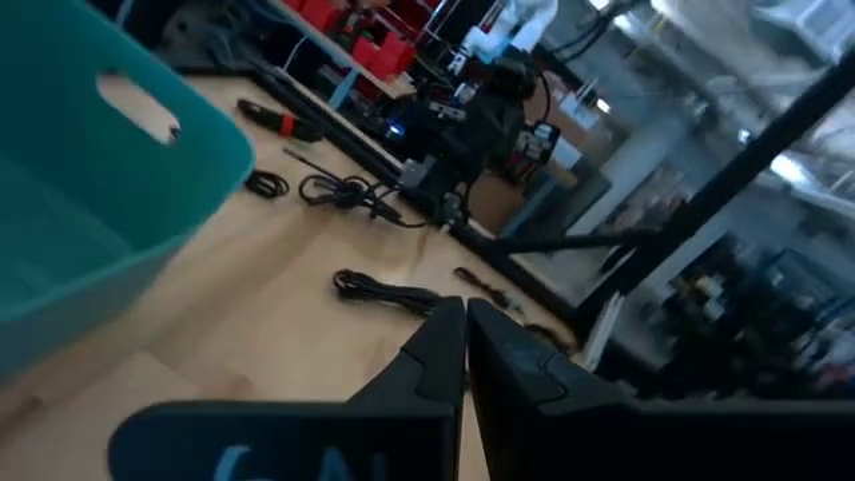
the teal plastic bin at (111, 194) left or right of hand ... Left
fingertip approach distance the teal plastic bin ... 18.8 centimeters
